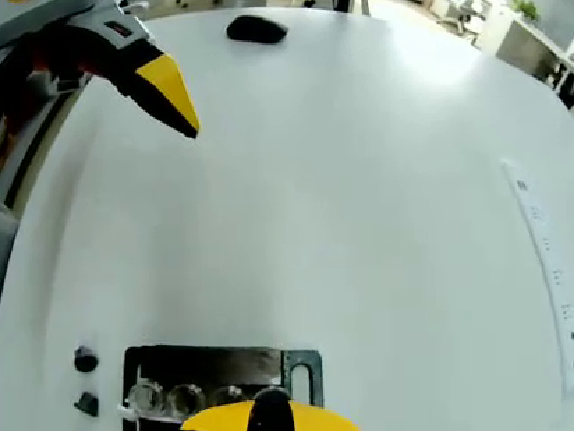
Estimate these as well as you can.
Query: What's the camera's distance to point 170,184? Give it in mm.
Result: Estimated at 254 mm.
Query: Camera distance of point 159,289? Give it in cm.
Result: It's 20.2 cm away.
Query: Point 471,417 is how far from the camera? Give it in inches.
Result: Point 471,417 sits about 6.4 in away.
